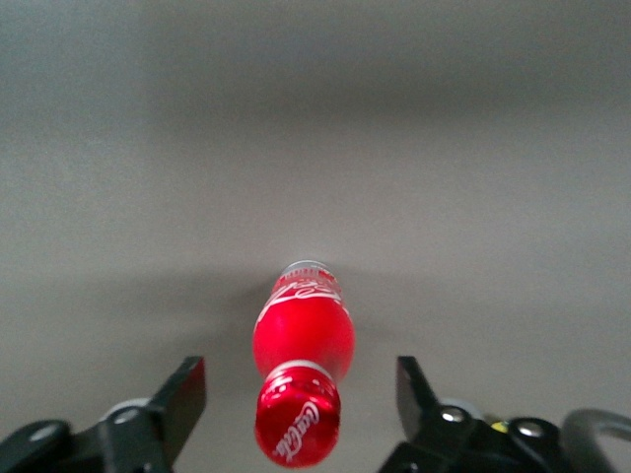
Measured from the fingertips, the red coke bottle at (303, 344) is 0.4 inches away.
